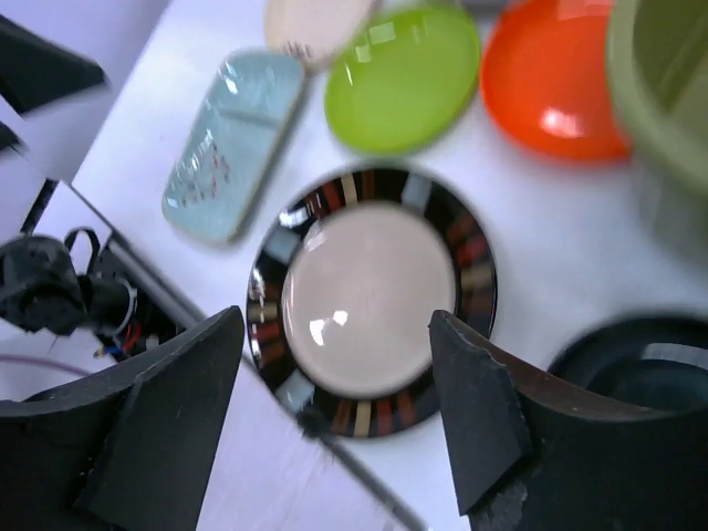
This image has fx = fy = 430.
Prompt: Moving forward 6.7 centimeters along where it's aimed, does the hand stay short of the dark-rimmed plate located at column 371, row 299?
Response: yes

